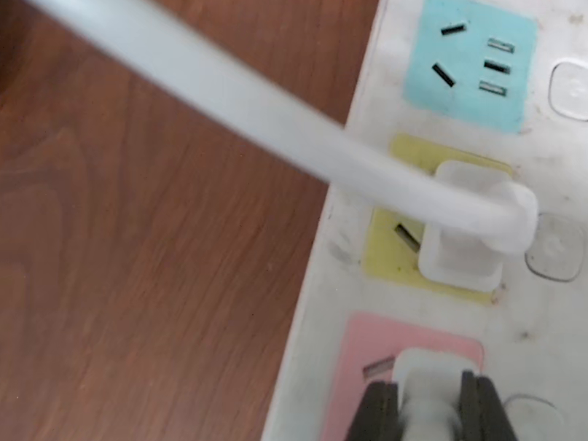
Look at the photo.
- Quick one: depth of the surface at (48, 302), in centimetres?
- ~15.8 cm
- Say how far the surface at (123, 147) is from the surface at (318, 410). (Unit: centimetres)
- ~9.0 cm
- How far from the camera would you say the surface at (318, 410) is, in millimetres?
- ~118 mm
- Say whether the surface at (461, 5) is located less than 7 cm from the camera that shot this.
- No
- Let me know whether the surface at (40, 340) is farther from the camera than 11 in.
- No
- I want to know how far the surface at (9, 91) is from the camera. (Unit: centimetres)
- ~16.6 cm
